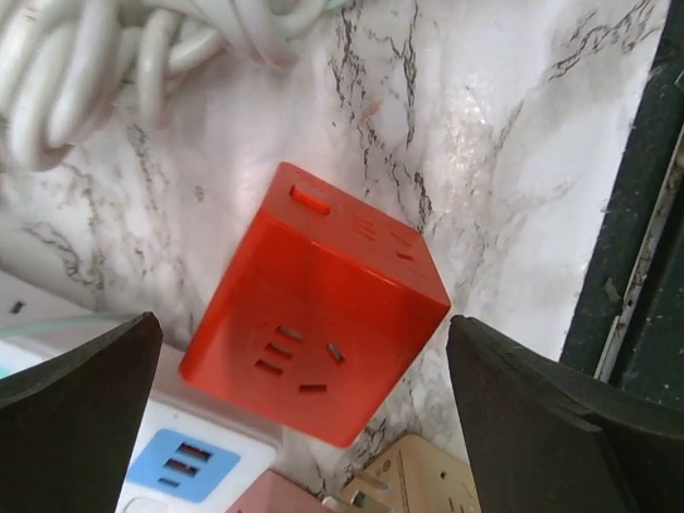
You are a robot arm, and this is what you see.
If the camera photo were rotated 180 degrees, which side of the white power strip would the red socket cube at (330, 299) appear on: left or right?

left

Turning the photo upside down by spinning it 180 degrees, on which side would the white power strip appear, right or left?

right

